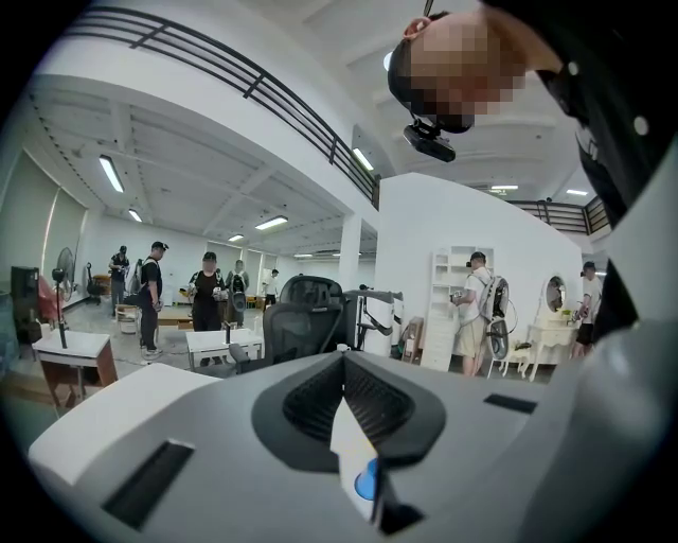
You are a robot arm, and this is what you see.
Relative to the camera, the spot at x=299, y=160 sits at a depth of 1.51 m.
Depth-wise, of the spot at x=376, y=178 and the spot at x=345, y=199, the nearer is the spot at x=345, y=199.
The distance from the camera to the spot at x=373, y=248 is 5.01 m.
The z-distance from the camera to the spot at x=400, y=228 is 2.91 m.
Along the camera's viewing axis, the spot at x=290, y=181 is 2.18 m out.
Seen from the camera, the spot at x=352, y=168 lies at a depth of 2.82 m.
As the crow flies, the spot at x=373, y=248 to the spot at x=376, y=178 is 2.14 m.
